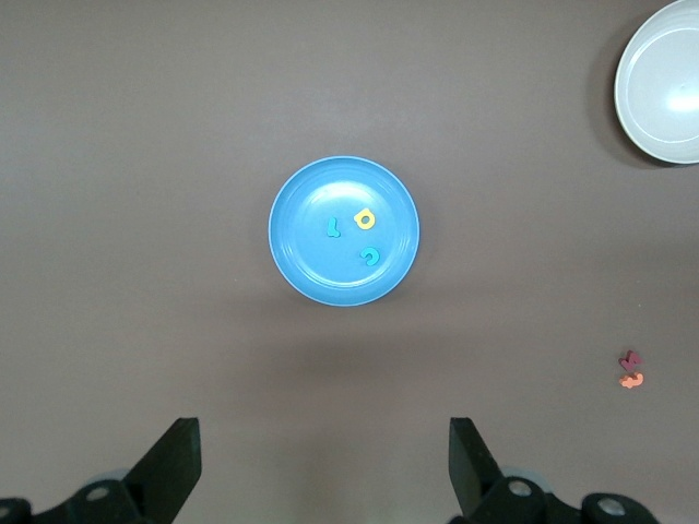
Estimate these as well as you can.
Edge to edge, how wide is the blue plate at (316,262), in centimetres? Tell me briefly.
It measures about 19.9 centimeters.

